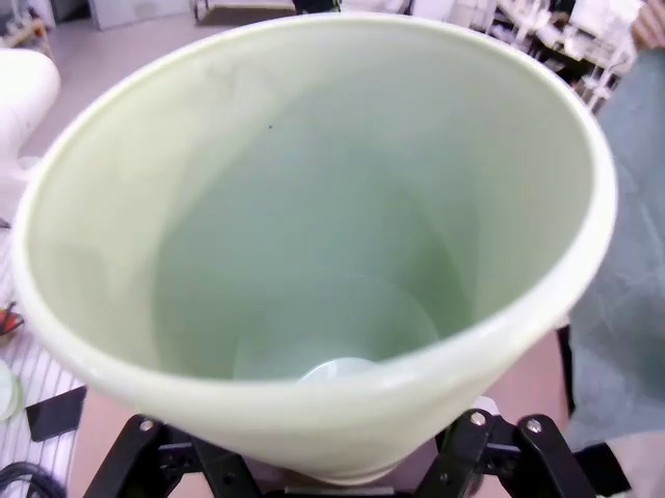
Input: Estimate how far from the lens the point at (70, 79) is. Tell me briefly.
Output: The point at (70, 79) appears at a camera distance of 220.0cm.
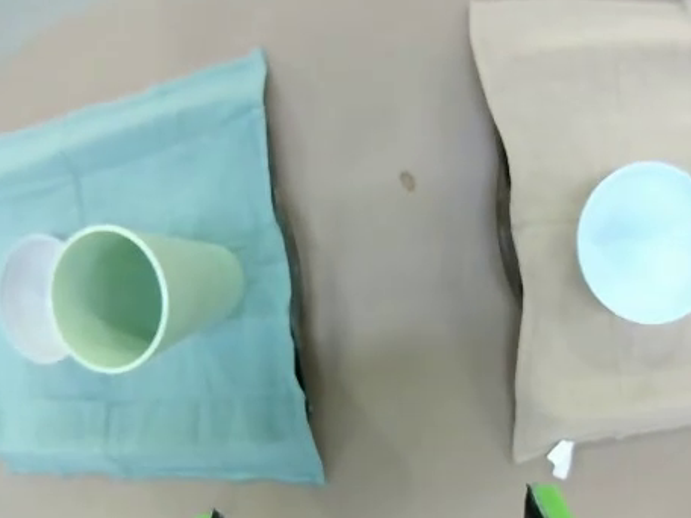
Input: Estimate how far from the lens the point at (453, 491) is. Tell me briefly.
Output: The point at (453, 491) appears at a camera distance of 43.9cm.
